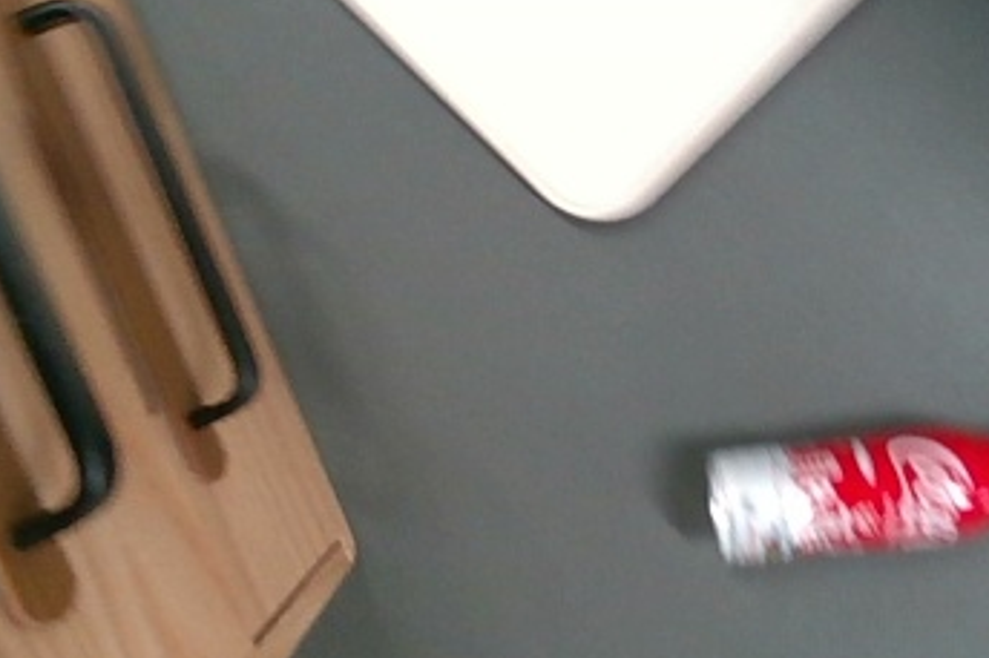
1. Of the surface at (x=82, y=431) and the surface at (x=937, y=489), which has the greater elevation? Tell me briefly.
Of the surface at (x=82, y=431) and the surface at (x=937, y=489), the surface at (x=82, y=431) is higher.
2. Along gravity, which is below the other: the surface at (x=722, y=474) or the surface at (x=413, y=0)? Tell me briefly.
The one that's lower is the surface at (x=413, y=0).
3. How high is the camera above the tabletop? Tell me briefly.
The lens's height over the tabletop is 54.1 centimeters.
